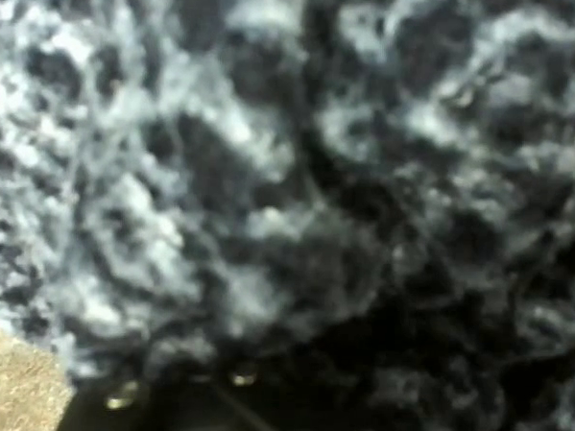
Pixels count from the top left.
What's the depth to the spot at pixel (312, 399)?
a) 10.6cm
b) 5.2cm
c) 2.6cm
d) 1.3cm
a
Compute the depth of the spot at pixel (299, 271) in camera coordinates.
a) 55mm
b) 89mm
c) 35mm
b
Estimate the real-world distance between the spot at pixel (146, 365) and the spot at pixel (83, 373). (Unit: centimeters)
1.0cm
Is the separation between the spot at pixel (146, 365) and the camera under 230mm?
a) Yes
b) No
a
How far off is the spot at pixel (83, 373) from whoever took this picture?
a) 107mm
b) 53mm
a
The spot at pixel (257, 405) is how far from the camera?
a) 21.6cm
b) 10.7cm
b
